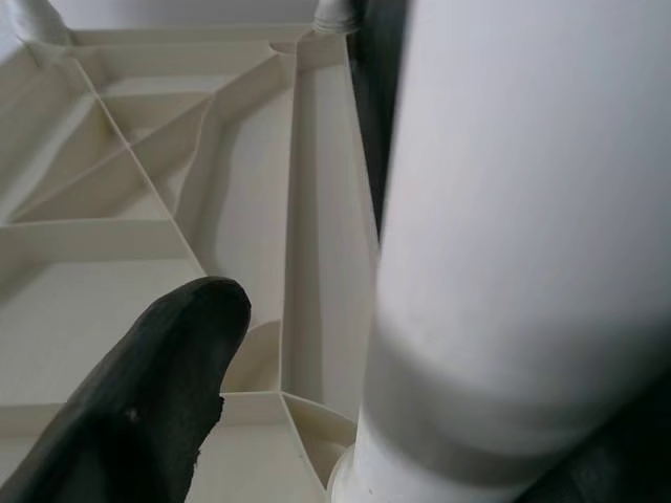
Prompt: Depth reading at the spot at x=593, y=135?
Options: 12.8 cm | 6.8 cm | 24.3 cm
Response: 6.8 cm

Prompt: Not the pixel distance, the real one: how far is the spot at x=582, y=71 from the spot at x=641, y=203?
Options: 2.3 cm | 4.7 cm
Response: 2.3 cm

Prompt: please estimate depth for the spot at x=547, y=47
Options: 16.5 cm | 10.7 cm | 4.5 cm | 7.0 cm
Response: 7.0 cm

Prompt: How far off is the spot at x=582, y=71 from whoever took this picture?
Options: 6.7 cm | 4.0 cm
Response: 6.7 cm

